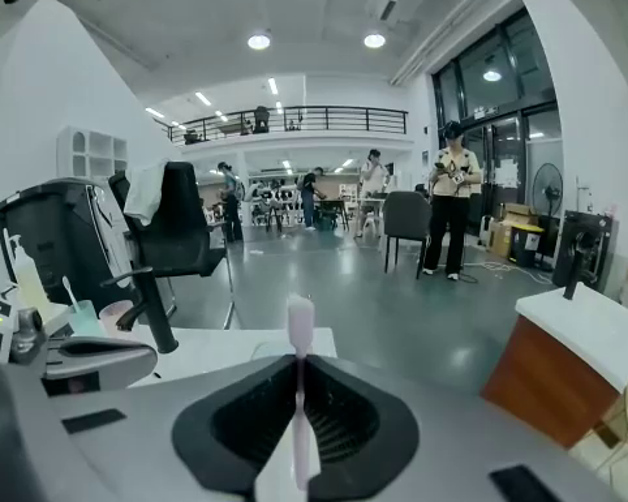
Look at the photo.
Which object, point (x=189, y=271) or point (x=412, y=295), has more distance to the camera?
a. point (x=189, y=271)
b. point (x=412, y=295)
b
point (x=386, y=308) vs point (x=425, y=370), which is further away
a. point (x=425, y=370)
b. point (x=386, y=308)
b
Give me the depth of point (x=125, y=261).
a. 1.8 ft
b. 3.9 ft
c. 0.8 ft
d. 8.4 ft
b
